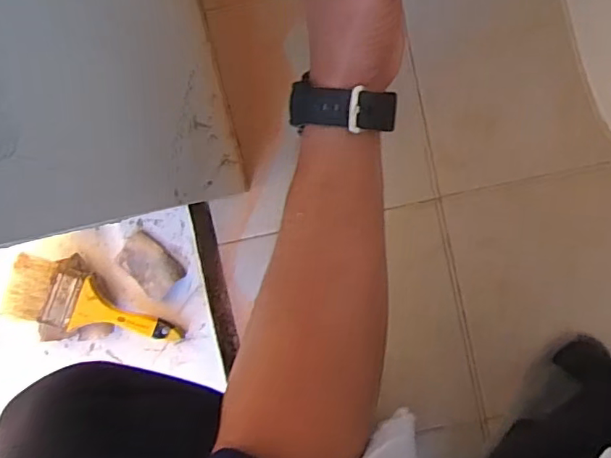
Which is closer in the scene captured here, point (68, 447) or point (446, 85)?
point (68, 447)

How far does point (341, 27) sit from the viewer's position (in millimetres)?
300

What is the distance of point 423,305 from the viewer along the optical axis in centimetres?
72.7

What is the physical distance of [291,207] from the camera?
1.102ft

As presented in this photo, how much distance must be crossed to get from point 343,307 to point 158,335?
456 mm

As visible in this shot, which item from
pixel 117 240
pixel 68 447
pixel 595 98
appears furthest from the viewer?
pixel 117 240

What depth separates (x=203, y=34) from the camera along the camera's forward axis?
699 millimetres

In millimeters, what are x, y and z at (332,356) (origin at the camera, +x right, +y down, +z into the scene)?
(17, 80, 345)

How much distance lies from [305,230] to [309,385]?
97 millimetres

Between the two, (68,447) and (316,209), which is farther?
(68,447)

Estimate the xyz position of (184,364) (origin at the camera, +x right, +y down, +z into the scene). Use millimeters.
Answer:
(-162, 181, 746)

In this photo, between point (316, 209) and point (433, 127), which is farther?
point (433, 127)

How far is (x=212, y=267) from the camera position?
745 mm

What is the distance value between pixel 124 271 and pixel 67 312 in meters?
0.086

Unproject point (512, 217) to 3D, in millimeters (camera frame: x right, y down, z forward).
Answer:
(274, -15, 707)

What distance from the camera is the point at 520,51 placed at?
673 mm

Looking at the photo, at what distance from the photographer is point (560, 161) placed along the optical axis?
2.256ft

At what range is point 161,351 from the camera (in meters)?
0.746

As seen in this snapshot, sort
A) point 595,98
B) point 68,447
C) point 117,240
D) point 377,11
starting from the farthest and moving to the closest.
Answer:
point 117,240 > point 595,98 > point 68,447 > point 377,11

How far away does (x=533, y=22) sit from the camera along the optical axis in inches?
26.09

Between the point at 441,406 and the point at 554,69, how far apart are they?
1.534 ft

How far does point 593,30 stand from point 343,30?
494 mm

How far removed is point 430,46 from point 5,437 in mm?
596
